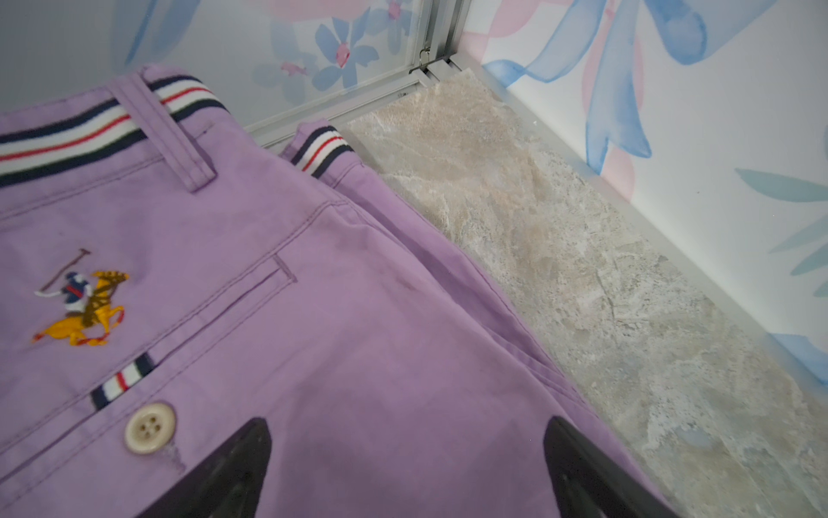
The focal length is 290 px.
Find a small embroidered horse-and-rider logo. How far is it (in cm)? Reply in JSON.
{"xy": [83, 309], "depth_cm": 11.1}
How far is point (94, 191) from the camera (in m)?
0.117
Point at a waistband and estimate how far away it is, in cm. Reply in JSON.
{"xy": [67, 139], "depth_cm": 11.6}
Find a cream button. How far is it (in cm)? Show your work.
Pixel: (149, 428)
Edge pixels: (135, 413), (166, 444)
Size in pixels = √((166 − 135)² + (444 − 413)²) = 44 px
True size ≈ 1.6 cm
Distance from the camera = focal length × true size / size in pixels = 290 × 1.6 / 44 = 10.5 cm
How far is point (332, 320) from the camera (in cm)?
12.7
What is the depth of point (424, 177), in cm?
19.4
